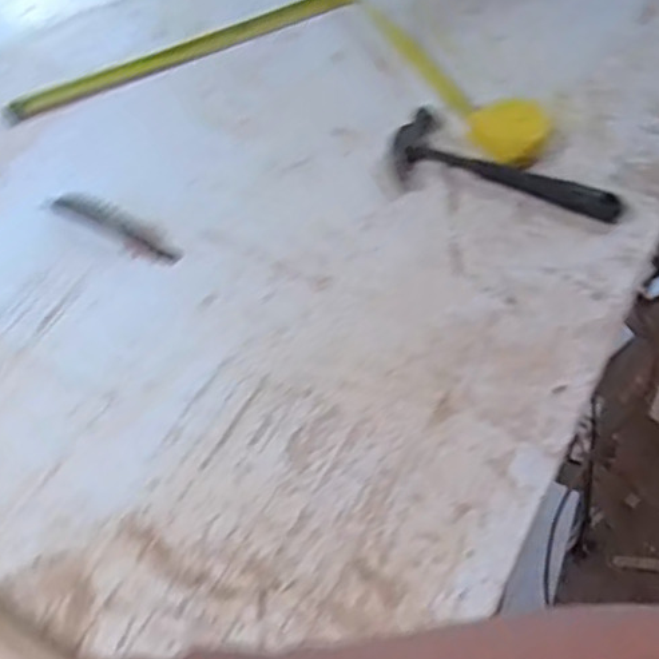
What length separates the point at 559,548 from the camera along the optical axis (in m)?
1.368

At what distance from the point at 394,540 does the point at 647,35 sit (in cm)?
75.5

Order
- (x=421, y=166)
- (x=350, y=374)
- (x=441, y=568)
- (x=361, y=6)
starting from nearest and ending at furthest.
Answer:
(x=441, y=568), (x=350, y=374), (x=421, y=166), (x=361, y=6)

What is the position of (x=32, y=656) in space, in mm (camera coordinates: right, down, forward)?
(-214, 236, 574)

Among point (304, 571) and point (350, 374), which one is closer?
point (304, 571)

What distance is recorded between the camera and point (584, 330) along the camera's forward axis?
0.733 metres

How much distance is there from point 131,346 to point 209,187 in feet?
0.711

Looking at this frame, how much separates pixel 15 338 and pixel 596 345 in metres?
0.540

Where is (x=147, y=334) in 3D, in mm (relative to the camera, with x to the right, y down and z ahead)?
(-169, 5, 742)

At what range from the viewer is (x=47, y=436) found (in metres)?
0.693

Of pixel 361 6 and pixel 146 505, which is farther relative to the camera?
pixel 361 6

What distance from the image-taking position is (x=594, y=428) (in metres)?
1.531

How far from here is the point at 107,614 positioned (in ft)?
2.002

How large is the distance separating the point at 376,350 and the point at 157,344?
202mm

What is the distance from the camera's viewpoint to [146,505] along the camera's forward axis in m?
0.654

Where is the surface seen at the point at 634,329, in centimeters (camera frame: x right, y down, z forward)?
(62.0, 0.0, 162.5)

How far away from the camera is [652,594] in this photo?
1.355 metres

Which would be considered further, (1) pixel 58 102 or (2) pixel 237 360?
(1) pixel 58 102

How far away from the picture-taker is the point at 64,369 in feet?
2.386

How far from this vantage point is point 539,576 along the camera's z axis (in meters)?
1.309

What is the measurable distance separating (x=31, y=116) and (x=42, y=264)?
228 millimetres

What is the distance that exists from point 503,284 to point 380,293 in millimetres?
119

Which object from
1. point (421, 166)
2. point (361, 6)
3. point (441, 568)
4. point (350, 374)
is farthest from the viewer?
point (361, 6)
